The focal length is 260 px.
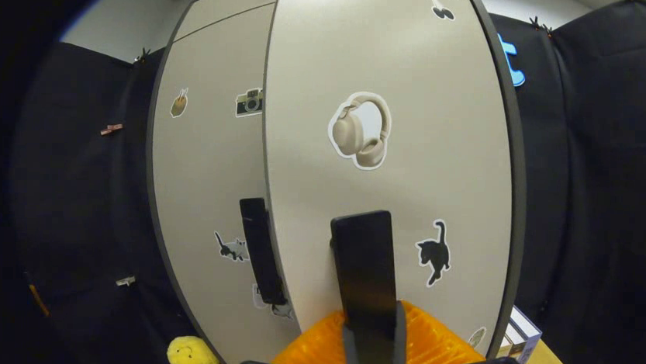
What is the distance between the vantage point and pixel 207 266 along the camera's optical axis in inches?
11.91

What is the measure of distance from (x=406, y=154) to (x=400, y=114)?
0.101 feet

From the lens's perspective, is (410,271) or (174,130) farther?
(174,130)

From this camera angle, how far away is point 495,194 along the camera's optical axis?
180 mm

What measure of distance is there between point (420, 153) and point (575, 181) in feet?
2.728

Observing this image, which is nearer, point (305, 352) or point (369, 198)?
point (305, 352)

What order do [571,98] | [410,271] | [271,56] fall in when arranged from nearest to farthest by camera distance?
1. [271,56]
2. [410,271]
3. [571,98]

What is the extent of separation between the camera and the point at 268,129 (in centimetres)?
12.4

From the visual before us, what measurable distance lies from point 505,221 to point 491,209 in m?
0.029

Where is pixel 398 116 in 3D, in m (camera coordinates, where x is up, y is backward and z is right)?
(0.049, -0.151, 0.047)

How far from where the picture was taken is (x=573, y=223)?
19.77 inches

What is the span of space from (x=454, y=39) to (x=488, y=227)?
197mm

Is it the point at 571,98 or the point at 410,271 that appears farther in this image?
the point at 571,98

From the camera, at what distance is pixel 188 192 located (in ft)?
0.981

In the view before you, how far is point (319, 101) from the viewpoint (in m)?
0.134

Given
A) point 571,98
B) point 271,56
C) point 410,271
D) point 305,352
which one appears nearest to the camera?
point 305,352

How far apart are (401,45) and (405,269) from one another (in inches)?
7.25

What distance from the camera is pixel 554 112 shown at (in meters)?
0.533

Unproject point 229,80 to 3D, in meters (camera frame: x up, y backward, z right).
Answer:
(0.143, -0.276, -0.124)

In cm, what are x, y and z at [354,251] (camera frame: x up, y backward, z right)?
(-4.1, -12.4, 1.6)

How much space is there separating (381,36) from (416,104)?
0.207 ft

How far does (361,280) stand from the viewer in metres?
0.122

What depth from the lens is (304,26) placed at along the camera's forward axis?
0.423ft
